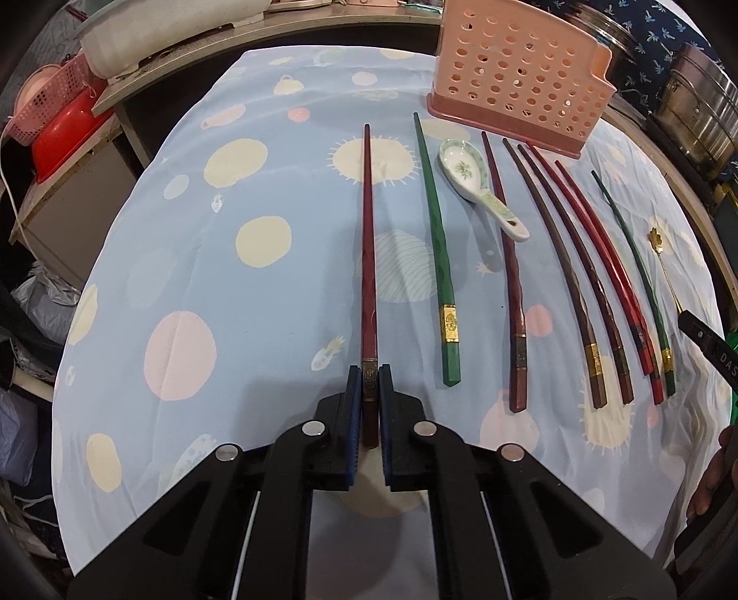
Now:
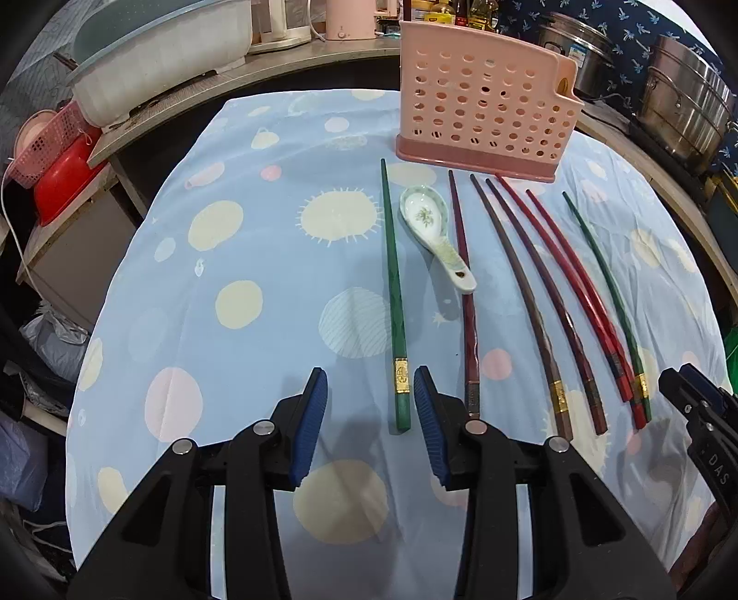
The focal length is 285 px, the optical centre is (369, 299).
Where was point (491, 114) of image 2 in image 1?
[528, 83]
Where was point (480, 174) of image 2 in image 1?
[511, 140]
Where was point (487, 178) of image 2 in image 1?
[518, 144]
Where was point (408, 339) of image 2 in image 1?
[455, 285]
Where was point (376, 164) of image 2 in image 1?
[408, 116]
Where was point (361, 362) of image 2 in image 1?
[406, 306]
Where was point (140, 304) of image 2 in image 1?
[144, 244]
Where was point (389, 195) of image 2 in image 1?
[425, 146]
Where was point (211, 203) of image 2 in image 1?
[230, 141]
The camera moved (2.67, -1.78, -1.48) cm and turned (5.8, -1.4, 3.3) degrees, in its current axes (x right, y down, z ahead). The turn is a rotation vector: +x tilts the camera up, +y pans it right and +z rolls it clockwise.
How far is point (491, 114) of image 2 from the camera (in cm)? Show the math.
In image 1: (528, 83)
Lens distortion: too large to triangulate
Depth by eye ≈ 20.3 cm
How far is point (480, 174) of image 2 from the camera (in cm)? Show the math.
In image 1: (511, 140)
Lens distortion: too large to triangulate
Depth by eye ≈ 25.1 cm
